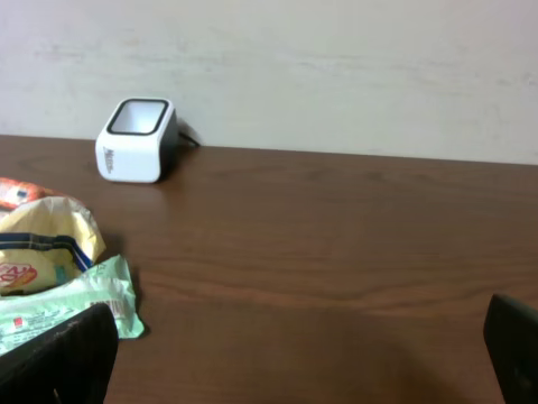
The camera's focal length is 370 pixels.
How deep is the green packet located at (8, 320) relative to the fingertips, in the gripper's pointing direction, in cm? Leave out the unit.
12.5
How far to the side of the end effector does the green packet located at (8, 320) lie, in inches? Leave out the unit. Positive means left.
8.0
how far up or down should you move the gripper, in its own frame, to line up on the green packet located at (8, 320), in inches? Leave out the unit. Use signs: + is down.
4.4
